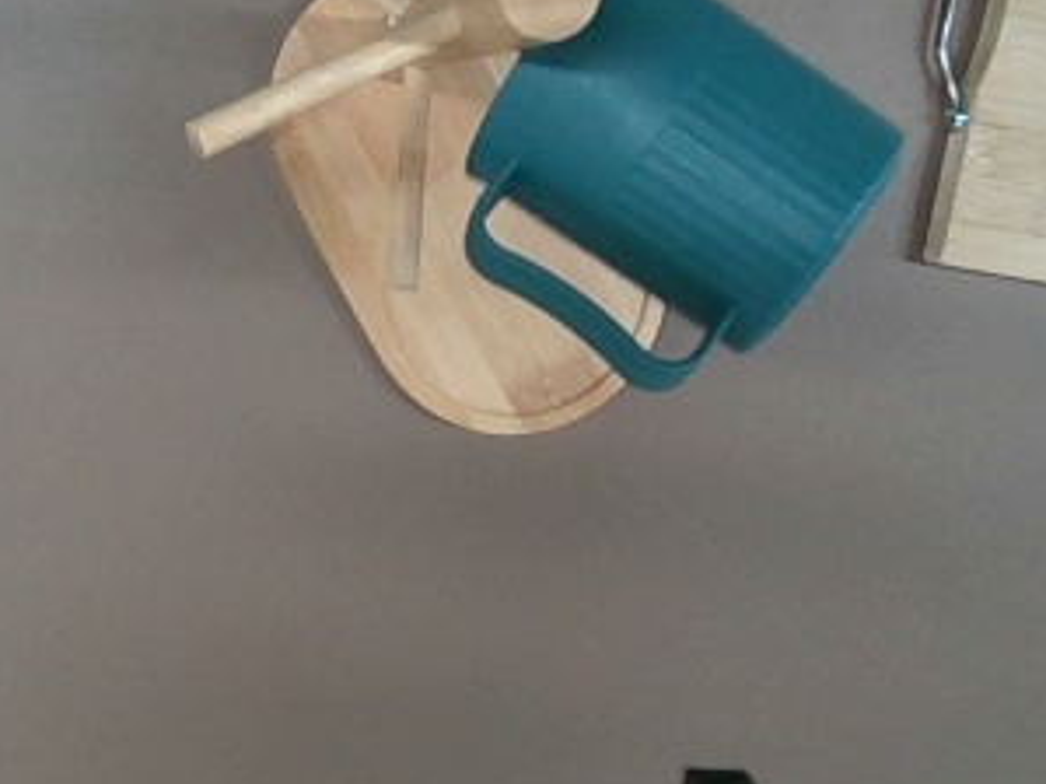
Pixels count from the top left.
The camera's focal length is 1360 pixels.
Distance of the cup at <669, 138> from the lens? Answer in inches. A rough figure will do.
14 in, roughly.
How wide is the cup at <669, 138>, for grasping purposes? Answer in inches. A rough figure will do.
I'd estimate 4 in.
